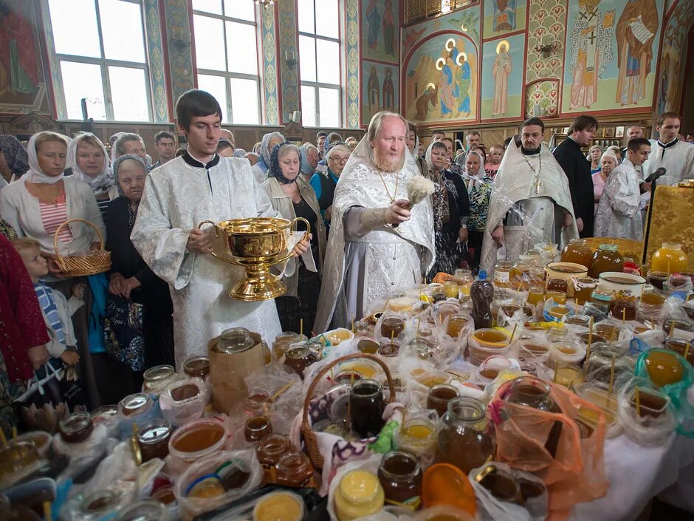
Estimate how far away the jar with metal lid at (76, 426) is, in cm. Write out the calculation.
Opposite edges: (58, 428), (93, 428)
Physical span ≈ 9.7 cm
Span in the image = 93 − 58 = 35 px
Focal length ≈ 420 px
Distance = focal length × physical span ÷ span in the image = 420 × 9.7 ÷ 35 = 116.4 cm
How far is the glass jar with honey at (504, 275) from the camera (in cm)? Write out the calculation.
Opposite edges: (503, 260), (503, 287)
Physical span ≈ 16.0 cm
Span in the image = 287 − 260 = 27 px
Distance = focal length × physical span ÷ span in the image = 420 × 16.0 ÷ 27 = 248.9 cm
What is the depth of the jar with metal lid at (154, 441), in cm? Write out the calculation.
Opposite edges: (160, 419), (160, 459)
Physical span ≈ 11.0 cm
Span in the image = 459 − 419 = 40 px
Distance = focal length × physical span ÷ span in the image = 420 × 11.0 ÷ 40 = 115.5 cm
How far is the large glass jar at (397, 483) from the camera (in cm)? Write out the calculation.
Opposite edges: (400, 450), (400, 506)
Physical span ≈ 13.3 cm
Span in the image = 506 − 450 = 56 px
Distance = focal length × physical span ÷ span in the image = 420 × 13.3 ÷ 56 = 99.8 cm
